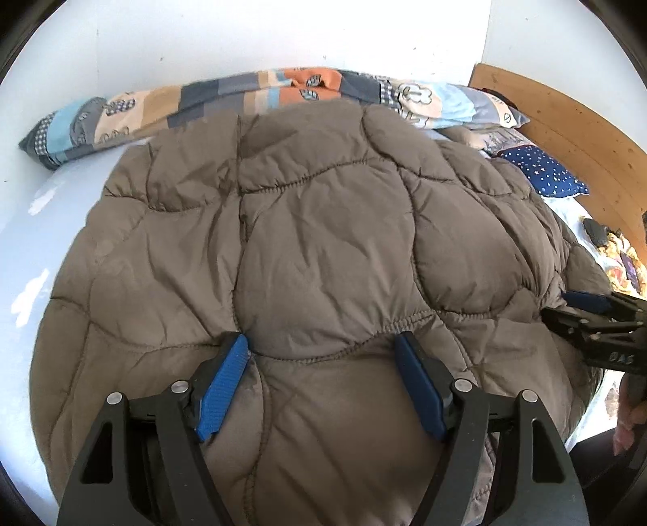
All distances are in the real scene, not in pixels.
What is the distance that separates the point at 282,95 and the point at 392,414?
656 millimetres

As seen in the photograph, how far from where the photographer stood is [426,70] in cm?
85.1

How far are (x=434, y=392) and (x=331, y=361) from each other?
0.050 metres

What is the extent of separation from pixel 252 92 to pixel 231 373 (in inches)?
24.74

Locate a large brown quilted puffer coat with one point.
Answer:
[316, 226]

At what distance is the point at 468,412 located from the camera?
0.054 metres

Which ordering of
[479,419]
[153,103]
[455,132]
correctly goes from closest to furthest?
1. [479,419]
2. [153,103]
3. [455,132]

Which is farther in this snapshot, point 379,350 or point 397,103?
point 397,103

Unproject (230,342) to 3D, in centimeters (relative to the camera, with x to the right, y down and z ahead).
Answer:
(-3.7, 2.9, 9.4)

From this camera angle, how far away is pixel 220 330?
4.08 inches

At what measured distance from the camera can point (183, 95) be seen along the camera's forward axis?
42.2cm

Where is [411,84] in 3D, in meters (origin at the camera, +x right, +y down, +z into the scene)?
(0.249, -0.521, 0.520)

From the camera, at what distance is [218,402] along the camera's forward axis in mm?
71

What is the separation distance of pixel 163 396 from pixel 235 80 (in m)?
0.644

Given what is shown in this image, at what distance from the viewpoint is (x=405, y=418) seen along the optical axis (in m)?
0.076

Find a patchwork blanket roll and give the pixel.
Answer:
(251, 96)

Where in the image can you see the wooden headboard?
(566, 134)

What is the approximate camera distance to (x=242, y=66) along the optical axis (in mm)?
541

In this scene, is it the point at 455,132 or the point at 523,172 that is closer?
the point at 523,172

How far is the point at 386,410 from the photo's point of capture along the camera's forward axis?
0.263 feet
